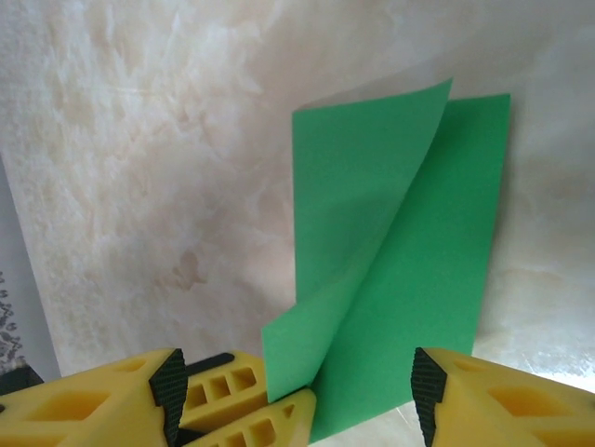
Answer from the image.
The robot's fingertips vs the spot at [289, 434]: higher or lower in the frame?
In the frame, the robot's fingertips appear higher than the spot at [289, 434].
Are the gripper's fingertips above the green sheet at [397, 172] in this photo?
No.
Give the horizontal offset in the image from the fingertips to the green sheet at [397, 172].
Just about 3.9 centimetres right.
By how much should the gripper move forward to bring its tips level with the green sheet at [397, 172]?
7.0 centimetres from the fingertips.
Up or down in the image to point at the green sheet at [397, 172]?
Go up to aim at the green sheet at [397, 172].
